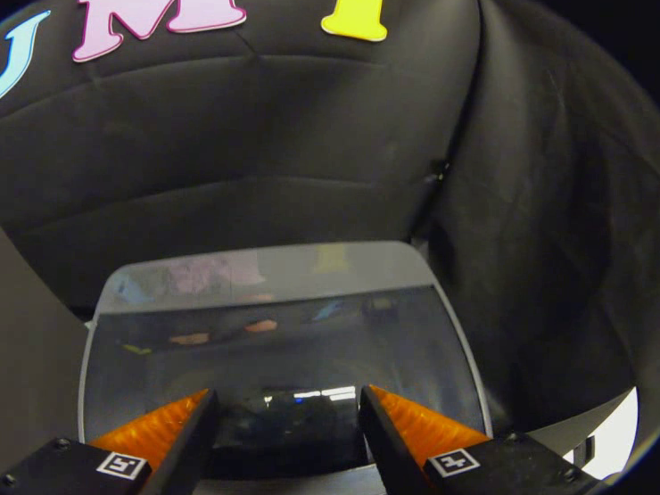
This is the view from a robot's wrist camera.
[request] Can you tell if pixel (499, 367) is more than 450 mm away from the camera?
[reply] Yep.
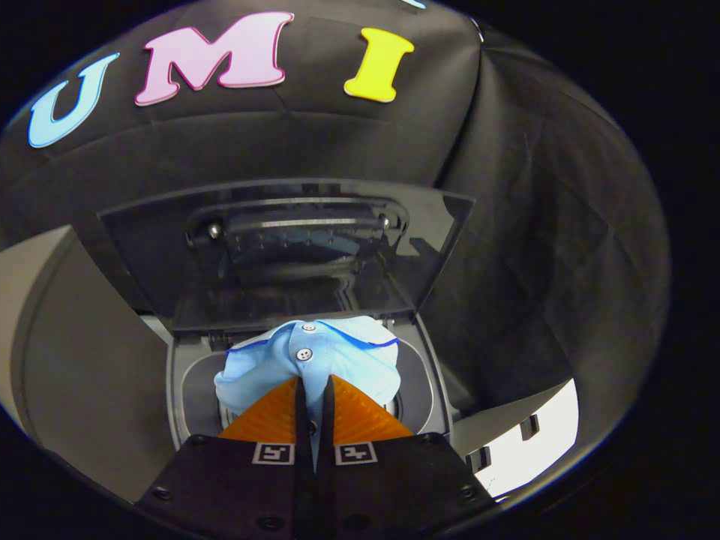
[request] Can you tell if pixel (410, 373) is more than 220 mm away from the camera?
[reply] Yep.
